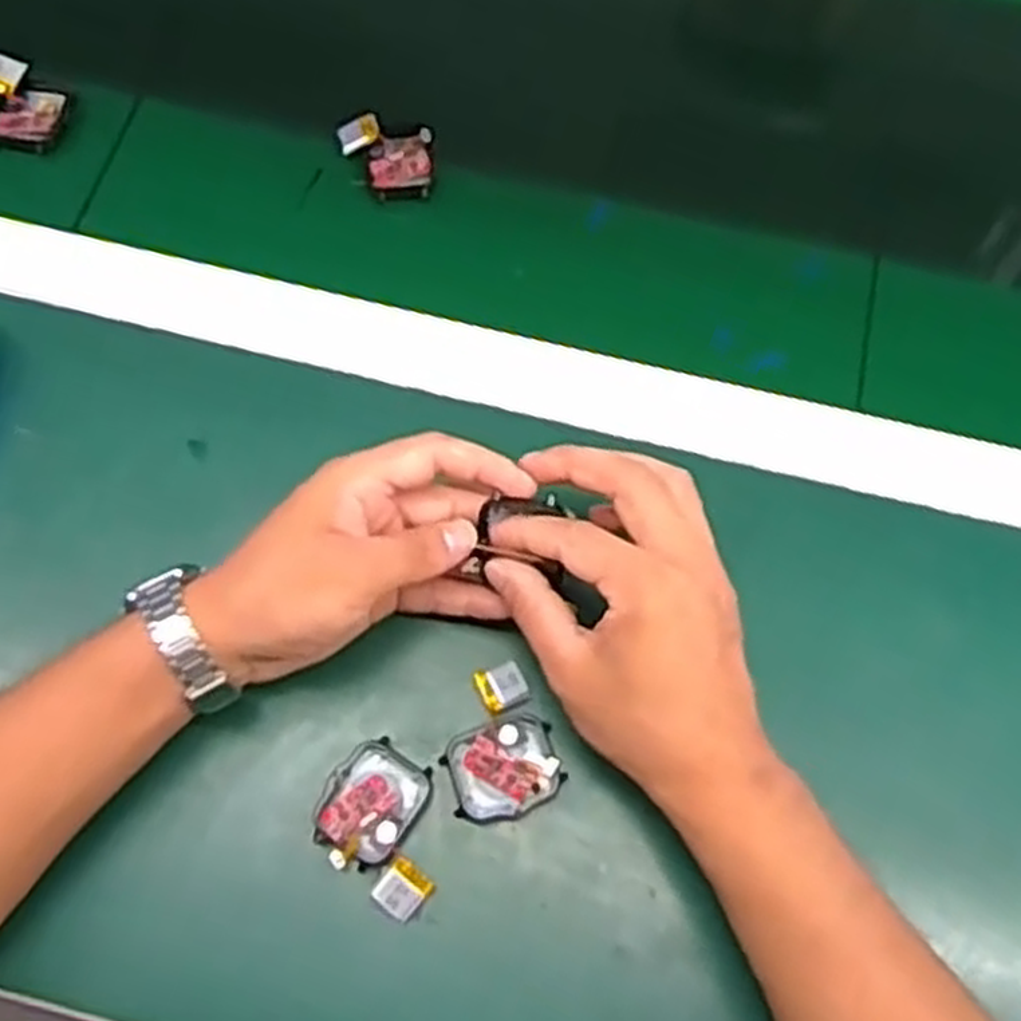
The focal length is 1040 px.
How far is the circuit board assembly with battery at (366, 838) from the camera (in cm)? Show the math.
Edge pixels: (387, 737), (387, 914)
Actual size ≈ 7.3 cm
Size in pixels = 914 − 737 = 177 px
Depth = focal length × actual size ÷ size in pixels = 1040 × 7.3 ÷ 177 = 42.9 cm
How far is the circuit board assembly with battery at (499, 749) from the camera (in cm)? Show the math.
Edge pixels: (476, 671), (526, 813)
Actual size ≈ 6.5 cm
Size in pixels = √((526 − 476)² + (813 − 671)²) = 151 px
Depth = focal length × actual size ÷ size in pixels = 1040 × 6.5 ÷ 151 = 44.8 cm
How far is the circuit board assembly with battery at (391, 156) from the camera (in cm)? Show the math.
Edge pixels: (335, 137), (434, 137)
Actual size ≈ 5.3 cm
Size in pixels = 434 − 335 = 99 px
Depth = focal length × actual size ÷ size in pixels = 1040 × 5.3 ÷ 99 = 55.7 cm
